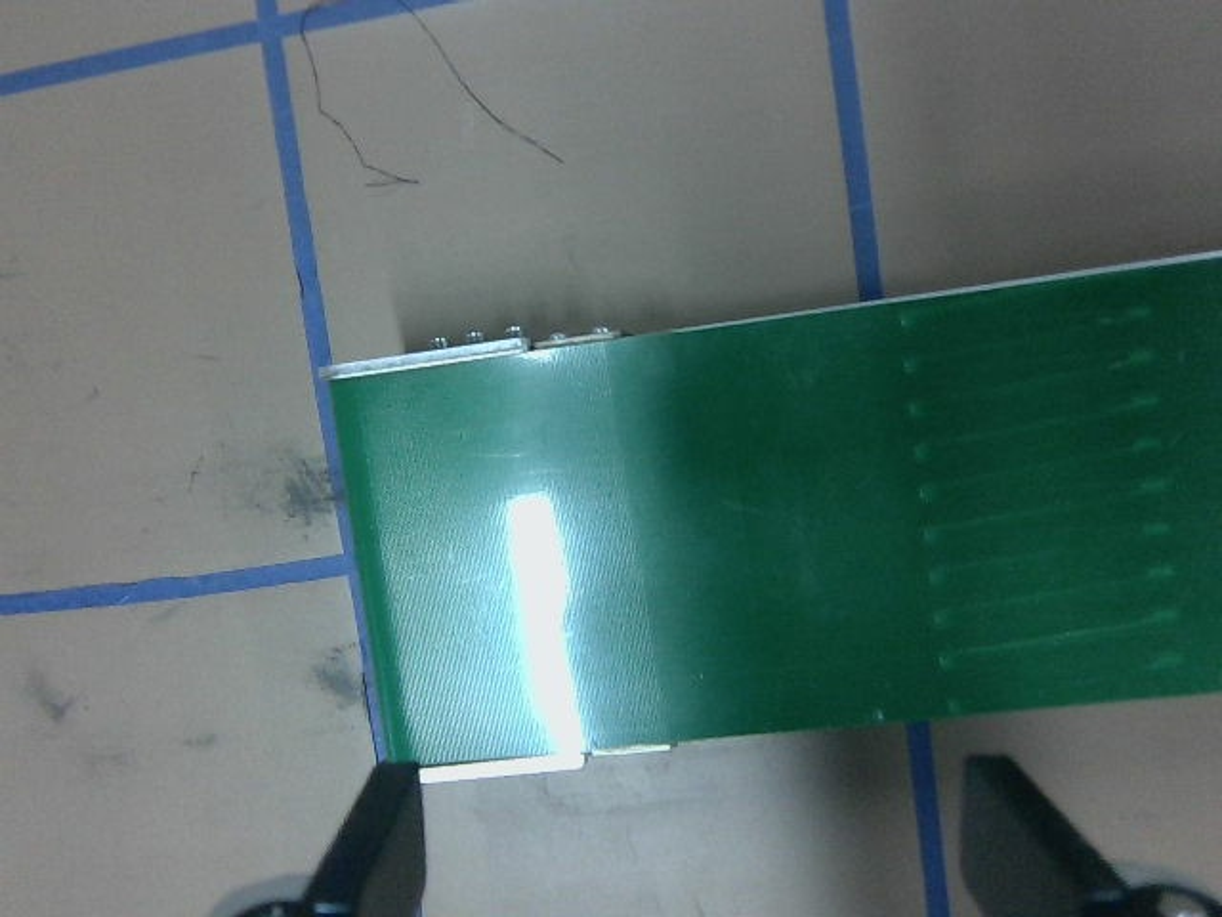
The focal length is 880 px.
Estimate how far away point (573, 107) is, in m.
0.374
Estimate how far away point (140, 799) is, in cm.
42.5
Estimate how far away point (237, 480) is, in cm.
40.5
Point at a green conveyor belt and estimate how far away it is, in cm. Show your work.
Pixel: (927, 507)
Edges: (776, 320), (821, 725)
Apparent size = sqrt((821 - 776)^2 + (725 - 320)^2) = 407 px
Actual size ≈ 14.5 cm
Depth = focal length * actual size / apparent size = 880 * 14.5 / 407 = 31.4 cm
